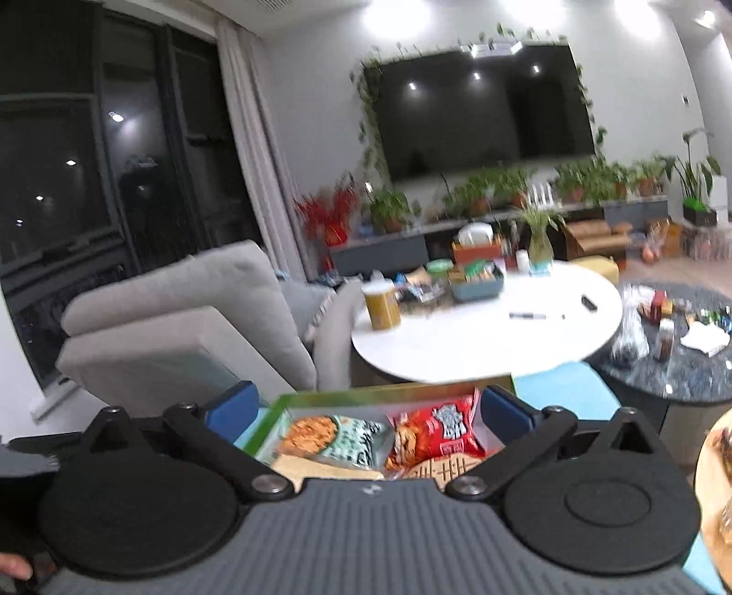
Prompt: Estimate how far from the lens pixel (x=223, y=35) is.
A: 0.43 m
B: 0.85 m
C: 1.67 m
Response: C

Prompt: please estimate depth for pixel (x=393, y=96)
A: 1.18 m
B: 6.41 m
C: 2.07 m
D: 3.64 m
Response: C

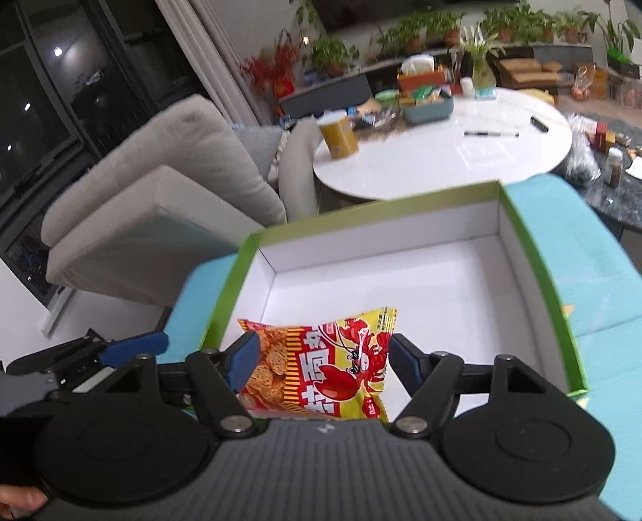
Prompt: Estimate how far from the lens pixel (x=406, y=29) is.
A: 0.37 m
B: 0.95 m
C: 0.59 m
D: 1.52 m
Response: D

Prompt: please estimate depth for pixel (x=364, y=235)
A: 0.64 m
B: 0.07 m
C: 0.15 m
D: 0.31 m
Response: D

